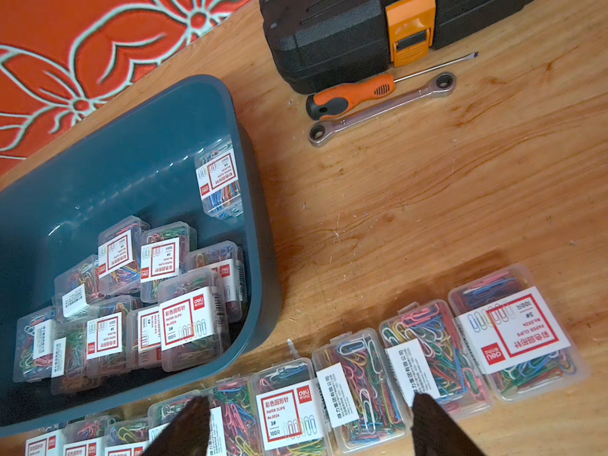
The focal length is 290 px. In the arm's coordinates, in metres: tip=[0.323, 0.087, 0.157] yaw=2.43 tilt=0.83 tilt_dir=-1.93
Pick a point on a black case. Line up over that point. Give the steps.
Black case: pixel (332, 37)
Going straight down, the gripper lands at: (374, 376)
Gap right in the picture ≈ -0.013 m
Gap up in the picture ≈ 0.250 m
Picture right, in the arm's axes = (cos(yaw), sin(yaw)) = (cos(2.43), sin(2.43)) = (-0.757, 0.653)
Picture up, in the arm's axes = (-sin(yaw), cos(yaw)) = (-0.653, -0.757)
Move = gap right × picture right + gap up × picture up = -0.013 × (-0.757, 0.653) + 0.250 × (-0.653, -0.757) = (-0.153, -0.198) m
New position = tip + move = (0.323, 0.087) + (-0.153, -0.198) = (0.170, -0.111) m
Length of the move = √((-0.153)² + (-0.198)²) = 0.250 m
Lined up before moving (within 0.02 m)? 0.250 ≥ 0.02, so no
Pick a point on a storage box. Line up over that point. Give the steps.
Storage box: pixel (110, 175)
Going straight down, the gripper lands at: (374, 376)
Gap right in the picture ≈ -0.295 m
Gap up in the picture ≈ 0.196 m
Picture right, in the arm's axes = (cos(yaw), sin(yaw)) = (cos(2.43), sin(2.43)) = (-0.757, 0.653)
Picture up, in the arm's axes = (-sin(yaw), cos(yaw)) = (-0.653, -0.757)
Move = gap right × picture right + gap up × picture up = -0.295 × (-0.757, 0.653) + 0.196 × (-0.653, -0.757) = (0.095, -0.341) m
New position = tip + move = (0.323, 0.087) + (0.095, -0.341) = (0.418, -0.254) m
Length of the move = √(0.095² + (-0.341)²) = 0.354 m
Lined up before moving (within 0.02 m)? 0.354 ≥ 0.02, so no
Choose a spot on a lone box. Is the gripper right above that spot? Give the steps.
Lone box: pixel (218, 175)
Going straight down, the gripper lands at: (374, 376)
Gap right in the picture ≈ -0.143 m
Gap up in the picture ≈ 0.170 m
Picture right, in the arm's axes = (cos(yaw), sin(yaw)) = (cos(2.43), sin(2.43)) = (-0.757, 0.653)
Picture up, in the arm's axes = (-sin(yaw), cos(yaw)) = (-0.653, -0.757)
Move = gap right × picture right + gap up × picture up = -0.143 × (-0.757, 0.653) + 0.170 × (-0.653, -0.757) = (-0.003, -0.222) m
New position = tip + move = (0.323, 0.087) + (-0.003, -0.222) = (0.320, -0.135) m
Length of the move = √((-0.003)² + (-0.222)²) = 0.222 m
Lined up (within 0.02 m)? 0.222 ≥ 0.02, so no
